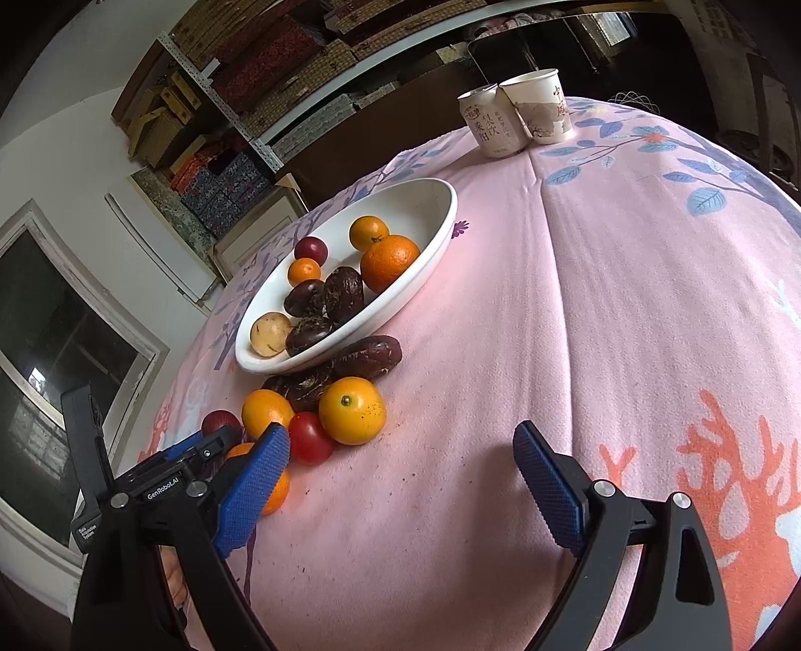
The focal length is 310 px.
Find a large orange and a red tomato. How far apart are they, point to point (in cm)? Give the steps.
Large orange: at (390, 256), depth ≈ 19.6 cm
Red tomato: at (310, 443), depth ≈ 16.1 cm
Difference across the image ≈ 12.1 cm
Depth difference = 19.6 - 16.1 = 3.5 cm
Straight-line distance = sqrt(difference across the image^2 + depth difference^2) = sqrt(12.1^2 + 3.5^2) = 12.6 cm
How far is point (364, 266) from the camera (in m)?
0.21
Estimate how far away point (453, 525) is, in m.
0.11
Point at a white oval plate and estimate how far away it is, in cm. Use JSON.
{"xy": [418, 209], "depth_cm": 29.3}
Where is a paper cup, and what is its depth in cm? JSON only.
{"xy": [535, 93], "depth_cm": 22.1}
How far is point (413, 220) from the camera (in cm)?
29.4
